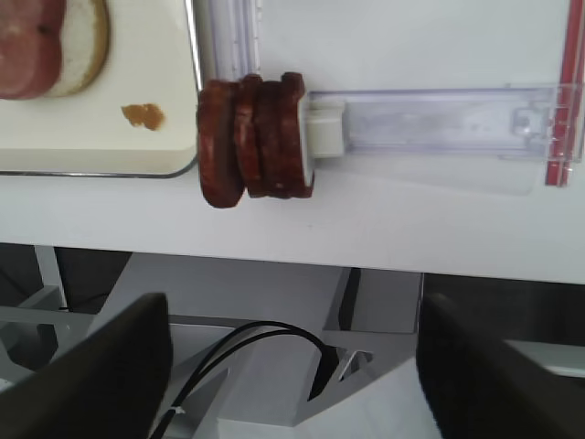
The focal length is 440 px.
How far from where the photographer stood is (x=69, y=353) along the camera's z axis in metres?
0.09

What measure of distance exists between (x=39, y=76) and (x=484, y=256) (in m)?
0.27

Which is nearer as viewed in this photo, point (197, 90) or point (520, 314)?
point (197, 90)

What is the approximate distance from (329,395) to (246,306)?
0.20 metres

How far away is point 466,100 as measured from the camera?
0.755ft

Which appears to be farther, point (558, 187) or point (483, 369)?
point (558, 187)

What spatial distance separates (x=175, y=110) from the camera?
261 millimetres

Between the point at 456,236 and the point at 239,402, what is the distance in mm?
302

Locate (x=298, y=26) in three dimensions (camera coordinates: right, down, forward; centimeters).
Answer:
(0.2, -9.4, 23.4)

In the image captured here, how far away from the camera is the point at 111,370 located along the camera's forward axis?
0.09 metres

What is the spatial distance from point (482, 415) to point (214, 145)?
5.53 inches

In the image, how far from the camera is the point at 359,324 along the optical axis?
60.6cm

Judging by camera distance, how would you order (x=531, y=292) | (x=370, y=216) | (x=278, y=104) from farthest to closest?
(x=531, y=292), (x=370, y=216), (x=278, y=104)

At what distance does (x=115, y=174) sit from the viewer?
25.8cm

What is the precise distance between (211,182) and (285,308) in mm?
373

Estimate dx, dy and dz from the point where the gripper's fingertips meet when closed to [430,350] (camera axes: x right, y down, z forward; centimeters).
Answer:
(3.3, 0.3, -0.9)

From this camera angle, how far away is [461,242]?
0.26 m

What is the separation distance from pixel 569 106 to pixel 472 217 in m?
0.07

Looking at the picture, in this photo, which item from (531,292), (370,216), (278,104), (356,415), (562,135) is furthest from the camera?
(531,292)

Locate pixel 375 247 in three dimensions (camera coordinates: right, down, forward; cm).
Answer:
(4.8, 2.5, 26.9)

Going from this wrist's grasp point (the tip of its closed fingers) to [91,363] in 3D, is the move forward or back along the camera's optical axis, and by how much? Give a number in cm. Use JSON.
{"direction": "back", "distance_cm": 3.7}

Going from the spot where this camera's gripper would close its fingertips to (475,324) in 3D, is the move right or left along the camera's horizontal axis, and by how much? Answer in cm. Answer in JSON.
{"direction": "right", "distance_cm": 4.0}

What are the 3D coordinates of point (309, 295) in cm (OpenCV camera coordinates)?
(1.8, 11.2, 55.3)

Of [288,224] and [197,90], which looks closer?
[197,90]

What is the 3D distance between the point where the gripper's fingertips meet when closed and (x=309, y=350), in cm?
38.1

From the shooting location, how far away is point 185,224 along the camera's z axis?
29.0cm

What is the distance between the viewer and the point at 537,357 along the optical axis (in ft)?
0.82
